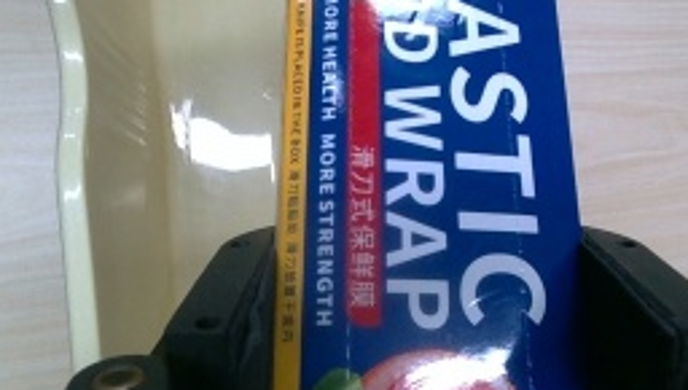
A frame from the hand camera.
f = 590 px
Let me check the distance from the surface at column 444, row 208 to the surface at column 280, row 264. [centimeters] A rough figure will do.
Somewhere around 3 centimeters.
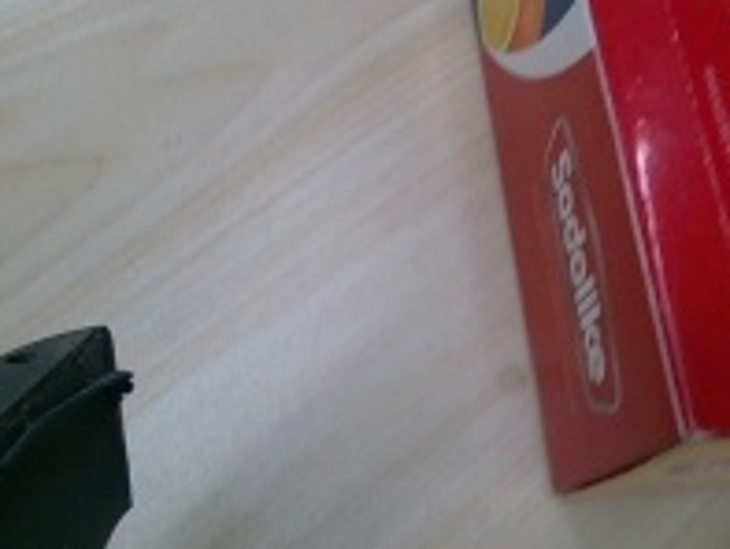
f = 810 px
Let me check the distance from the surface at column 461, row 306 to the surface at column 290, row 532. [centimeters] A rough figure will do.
Somewhere around 6 centimeters.
